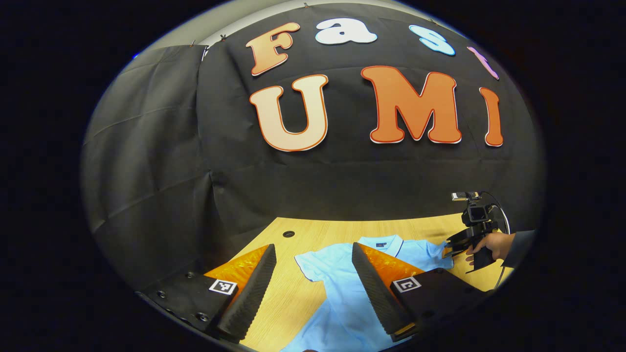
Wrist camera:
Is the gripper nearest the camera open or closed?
It is open.
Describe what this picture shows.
A fisheye view from a gripper shows a light blue collared shirt on a wooden table, a hand holding another device at the right, and a black backdrop with colorful letters reading "Fast UMI".
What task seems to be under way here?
Handling or folding a shirt
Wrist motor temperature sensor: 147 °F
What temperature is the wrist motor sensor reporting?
The wrist motor sensor is reporting 147 °F.
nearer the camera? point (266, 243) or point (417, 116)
point (417, 116)
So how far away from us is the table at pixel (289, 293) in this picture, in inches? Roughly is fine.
13 inches
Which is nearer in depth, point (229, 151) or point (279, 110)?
point (279, 110)
